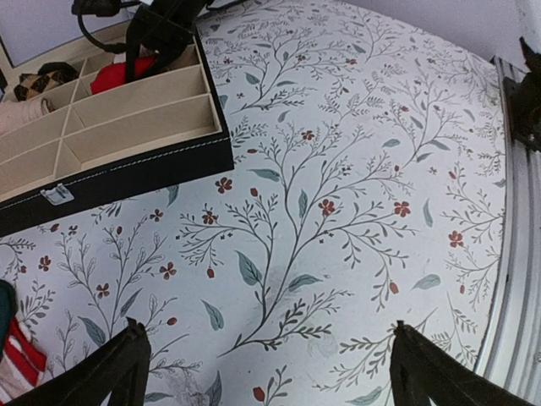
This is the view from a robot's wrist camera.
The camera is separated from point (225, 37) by 424mm.
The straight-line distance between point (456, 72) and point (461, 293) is 389mm.
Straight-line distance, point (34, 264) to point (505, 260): 473mm.
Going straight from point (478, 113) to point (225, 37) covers 416mm.
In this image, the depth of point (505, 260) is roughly 218mm.
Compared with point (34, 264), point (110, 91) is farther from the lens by 59mm.
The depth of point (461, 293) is 205mm.
